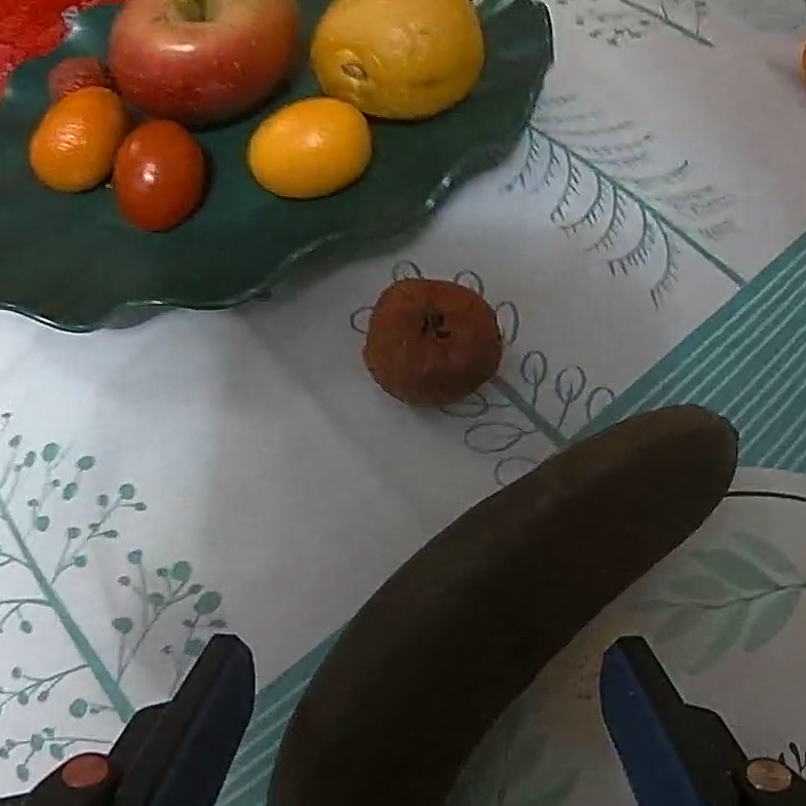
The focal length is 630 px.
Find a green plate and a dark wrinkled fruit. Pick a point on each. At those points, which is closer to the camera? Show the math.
Green plate: at (34, 254), depth ≈ 17.3 cm
Dark wrinkled fruit: at (434, 341), depth ≈ 13.7 cm
Comparison: 13.7 < 17.3
Closer: dark wrinkled fruit
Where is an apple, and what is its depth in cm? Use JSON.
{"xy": [205, 38], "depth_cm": 14.9}
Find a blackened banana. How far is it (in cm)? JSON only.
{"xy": [486, 644], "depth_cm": 11.4}
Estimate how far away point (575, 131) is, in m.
0.188
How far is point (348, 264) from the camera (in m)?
0.175
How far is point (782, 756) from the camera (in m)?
0.125
